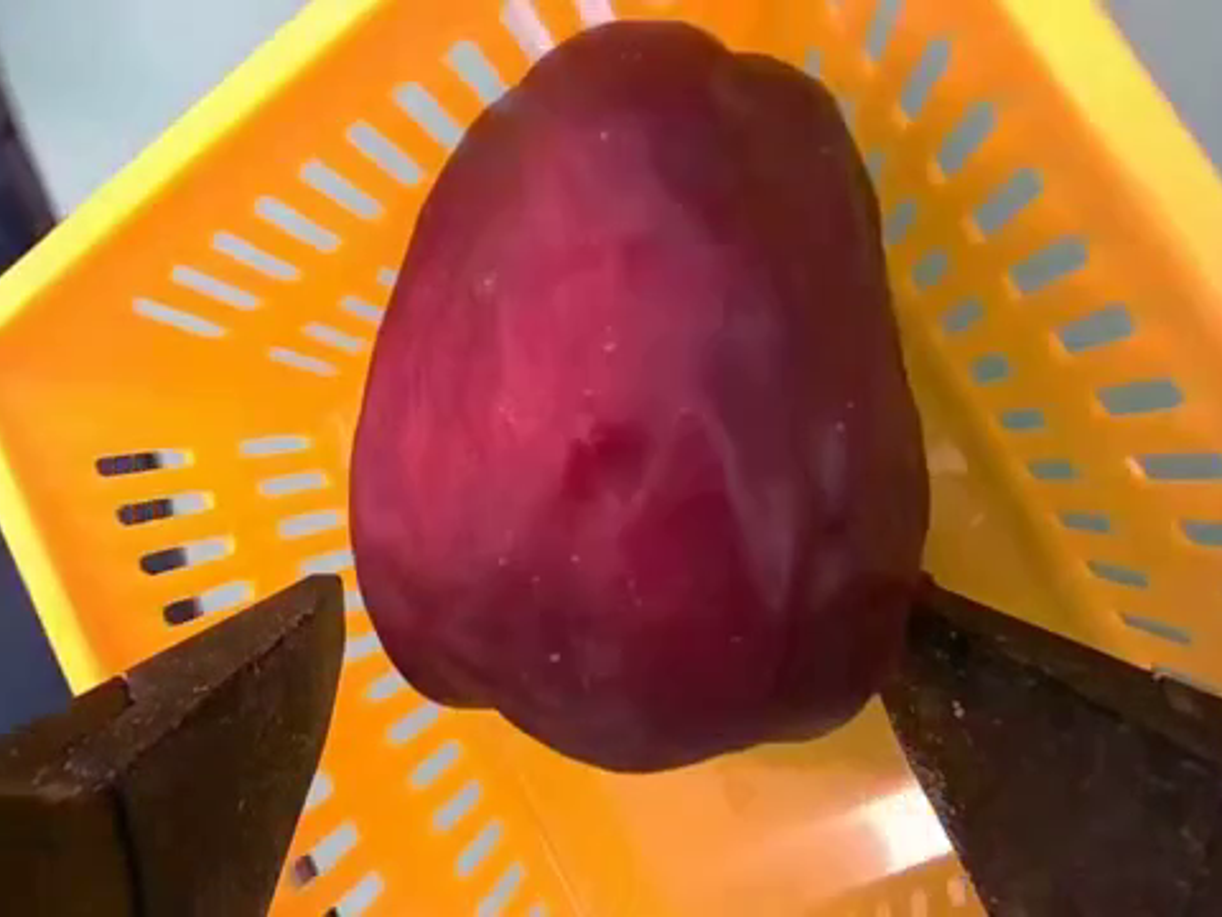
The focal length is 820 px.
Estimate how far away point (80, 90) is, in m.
0.218
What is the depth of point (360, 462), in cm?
9.2
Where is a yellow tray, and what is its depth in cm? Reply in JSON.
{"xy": [1106, 227], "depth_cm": 6.5}
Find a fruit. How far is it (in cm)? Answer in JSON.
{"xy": [640, 472], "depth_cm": 7.2}
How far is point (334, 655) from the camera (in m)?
0.101
